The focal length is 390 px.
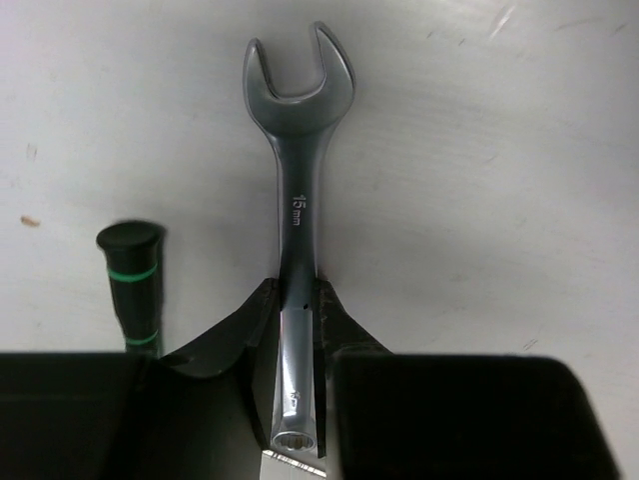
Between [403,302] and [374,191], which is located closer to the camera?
[374,191]

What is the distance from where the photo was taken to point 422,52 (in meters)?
0.104

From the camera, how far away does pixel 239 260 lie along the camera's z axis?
0.144m

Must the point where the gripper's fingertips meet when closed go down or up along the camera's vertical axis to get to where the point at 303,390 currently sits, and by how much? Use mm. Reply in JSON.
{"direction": "down", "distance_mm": 45}

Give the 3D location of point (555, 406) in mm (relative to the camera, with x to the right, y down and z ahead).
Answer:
(20, 13, 31)

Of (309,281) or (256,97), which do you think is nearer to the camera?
(256,97)

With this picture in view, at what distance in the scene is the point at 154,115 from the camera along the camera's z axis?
0.117 metres

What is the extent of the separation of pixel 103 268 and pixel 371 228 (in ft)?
0.336

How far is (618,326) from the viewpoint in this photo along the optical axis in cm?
15.0

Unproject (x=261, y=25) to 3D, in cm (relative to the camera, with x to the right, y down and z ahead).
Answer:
(-1.3, -5.7, 10.2)

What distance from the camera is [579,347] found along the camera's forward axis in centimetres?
15.7

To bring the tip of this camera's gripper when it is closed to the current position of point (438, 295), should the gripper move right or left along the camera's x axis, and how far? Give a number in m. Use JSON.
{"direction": "right", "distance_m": 0.053}

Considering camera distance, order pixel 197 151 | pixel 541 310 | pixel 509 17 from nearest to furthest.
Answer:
pixel 509 17 → pixel 197 151 → pixel 541 310

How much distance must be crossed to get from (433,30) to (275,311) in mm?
88

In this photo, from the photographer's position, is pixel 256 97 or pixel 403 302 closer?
pixel 256 97

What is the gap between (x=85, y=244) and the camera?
144mm

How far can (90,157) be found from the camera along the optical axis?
0.125 metres

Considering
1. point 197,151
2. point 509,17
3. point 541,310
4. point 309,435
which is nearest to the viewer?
point 509,17

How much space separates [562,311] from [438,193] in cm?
7.3

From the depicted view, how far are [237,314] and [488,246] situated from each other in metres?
0.088

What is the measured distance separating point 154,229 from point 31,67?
5.8 centimetres

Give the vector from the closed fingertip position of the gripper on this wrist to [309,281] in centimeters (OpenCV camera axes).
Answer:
(0.4, -0.3, -0.8)

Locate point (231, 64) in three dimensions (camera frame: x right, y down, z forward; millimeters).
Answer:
(-22, -50, 108)

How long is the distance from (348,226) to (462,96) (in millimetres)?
52

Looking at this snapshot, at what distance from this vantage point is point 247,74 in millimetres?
106

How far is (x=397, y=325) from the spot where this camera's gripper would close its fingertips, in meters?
0.043

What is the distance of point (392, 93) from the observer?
0.110m
